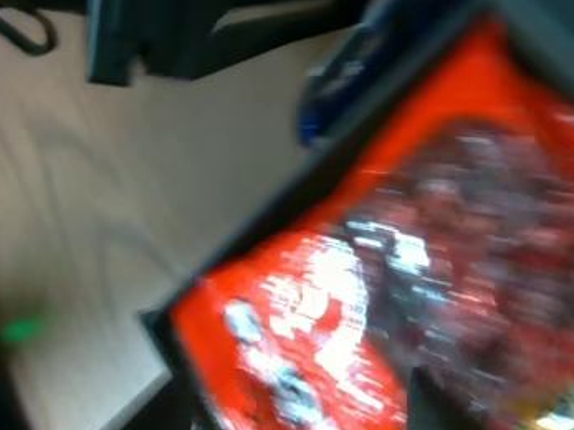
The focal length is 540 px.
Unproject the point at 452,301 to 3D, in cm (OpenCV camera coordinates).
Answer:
(5.1, 2.7, 16.6)

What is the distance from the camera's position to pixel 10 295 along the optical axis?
40.8cm

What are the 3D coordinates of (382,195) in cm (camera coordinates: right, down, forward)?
(3.1, -0.6, 17.5)

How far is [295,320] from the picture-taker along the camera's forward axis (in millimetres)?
188

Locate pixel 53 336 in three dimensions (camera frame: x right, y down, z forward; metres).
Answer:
(-0.166, 0.087, 0.383)

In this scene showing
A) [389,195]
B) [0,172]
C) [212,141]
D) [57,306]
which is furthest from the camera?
[0,172]

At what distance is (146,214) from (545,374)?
0.246 metres

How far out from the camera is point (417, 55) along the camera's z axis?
0.551 feet

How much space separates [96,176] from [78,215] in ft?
0.106

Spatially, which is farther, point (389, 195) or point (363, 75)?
point (363, 75)

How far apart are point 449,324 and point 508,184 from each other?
1.84 inches

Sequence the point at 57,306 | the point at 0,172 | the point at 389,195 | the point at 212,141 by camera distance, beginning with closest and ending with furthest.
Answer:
the point at 389,195, the point at 212,141, the point at 57,306, the point at 0,172

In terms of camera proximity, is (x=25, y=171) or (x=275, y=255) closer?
(x=275, y=255)

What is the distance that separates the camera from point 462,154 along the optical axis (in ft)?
0.547

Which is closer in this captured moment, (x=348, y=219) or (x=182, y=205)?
(x=348, y=219)

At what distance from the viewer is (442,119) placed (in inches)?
6.67

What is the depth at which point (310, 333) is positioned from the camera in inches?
7.31

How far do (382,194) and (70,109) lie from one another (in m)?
0.274

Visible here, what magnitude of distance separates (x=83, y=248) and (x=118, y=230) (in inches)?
1.42

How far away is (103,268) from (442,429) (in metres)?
0.316

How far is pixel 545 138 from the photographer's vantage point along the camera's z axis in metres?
0.159

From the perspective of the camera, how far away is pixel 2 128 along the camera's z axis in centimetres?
41.1

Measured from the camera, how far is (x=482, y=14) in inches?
6.27
